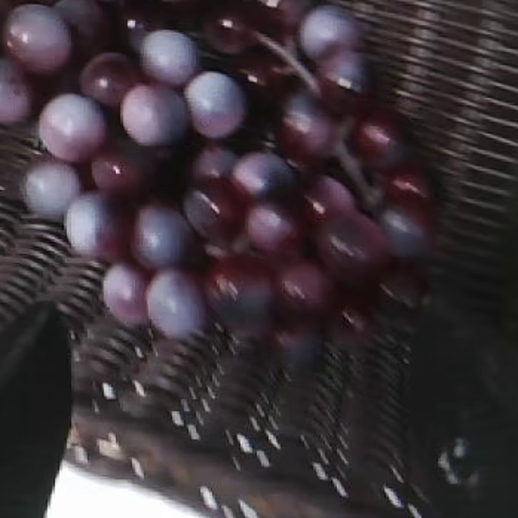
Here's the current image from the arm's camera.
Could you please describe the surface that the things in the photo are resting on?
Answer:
They are resting on a dark brown, woven, wicker-like surface.
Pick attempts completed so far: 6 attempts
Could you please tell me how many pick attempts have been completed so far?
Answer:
So far, 6 attempts have been completed.
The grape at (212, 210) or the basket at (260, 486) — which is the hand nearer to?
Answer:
basket
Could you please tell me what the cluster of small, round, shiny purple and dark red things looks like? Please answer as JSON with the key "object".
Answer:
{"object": "bunch of grapes"}
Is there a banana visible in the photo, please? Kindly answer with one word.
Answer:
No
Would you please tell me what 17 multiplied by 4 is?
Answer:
17 multiplied by 4 is 68.
